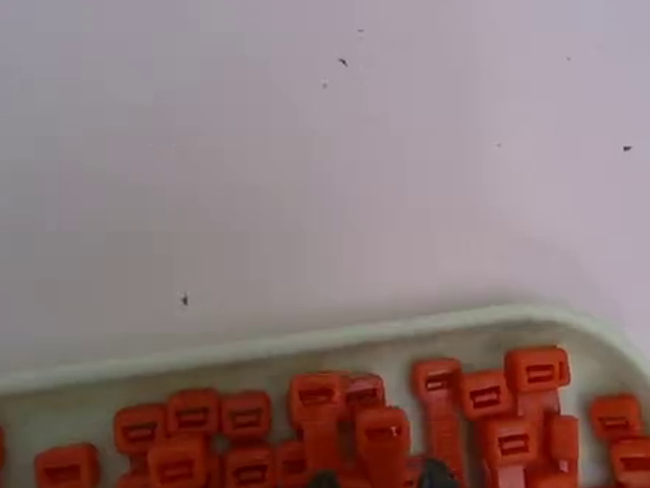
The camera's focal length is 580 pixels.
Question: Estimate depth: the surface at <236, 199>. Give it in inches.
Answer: 4.9

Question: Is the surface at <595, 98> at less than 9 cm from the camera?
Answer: No.

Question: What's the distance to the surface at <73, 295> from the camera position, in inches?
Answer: 4.7

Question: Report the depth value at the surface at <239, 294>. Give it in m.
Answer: 0.121

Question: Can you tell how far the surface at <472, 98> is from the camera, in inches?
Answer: 5.4

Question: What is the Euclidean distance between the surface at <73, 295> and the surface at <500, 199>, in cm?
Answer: 9.3

